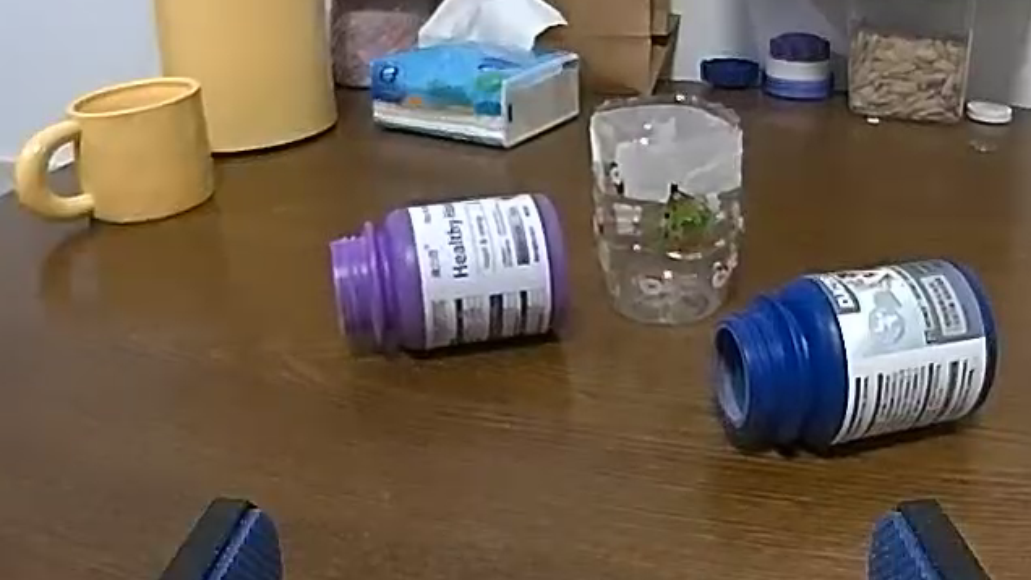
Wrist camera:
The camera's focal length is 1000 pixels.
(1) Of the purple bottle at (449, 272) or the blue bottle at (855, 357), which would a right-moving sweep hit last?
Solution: the blue bottle
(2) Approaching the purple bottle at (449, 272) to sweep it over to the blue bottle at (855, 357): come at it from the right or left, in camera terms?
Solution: left
